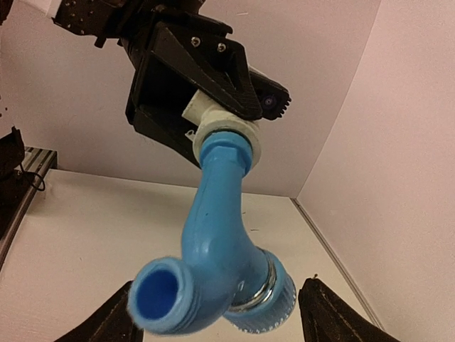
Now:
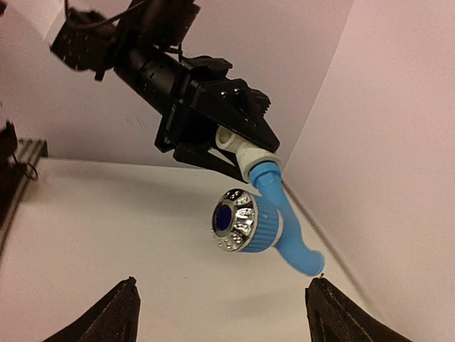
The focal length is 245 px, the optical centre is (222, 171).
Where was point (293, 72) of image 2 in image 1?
[314, 89]
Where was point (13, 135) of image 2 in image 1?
[18, 141]
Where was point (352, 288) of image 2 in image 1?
hidden
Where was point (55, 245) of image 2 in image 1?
[58, 261]
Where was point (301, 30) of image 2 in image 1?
[322, 46]
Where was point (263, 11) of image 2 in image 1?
[285, 24]
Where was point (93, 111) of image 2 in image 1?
[105, 122]
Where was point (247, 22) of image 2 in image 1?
[269, 36]
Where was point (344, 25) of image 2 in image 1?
[366, 41]
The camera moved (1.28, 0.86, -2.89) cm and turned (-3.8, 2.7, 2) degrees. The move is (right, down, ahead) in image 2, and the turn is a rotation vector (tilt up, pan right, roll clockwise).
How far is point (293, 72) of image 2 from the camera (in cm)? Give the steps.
In image 1: (314, 89)
Lens distortion: too large to triangulate
Estimated depth ≈ 63.3 cm
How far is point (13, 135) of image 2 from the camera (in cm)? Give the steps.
In image 1: (18, 141)
Lens distortion: too large to triangulate
Estimated depth ≈ 34.1 cm
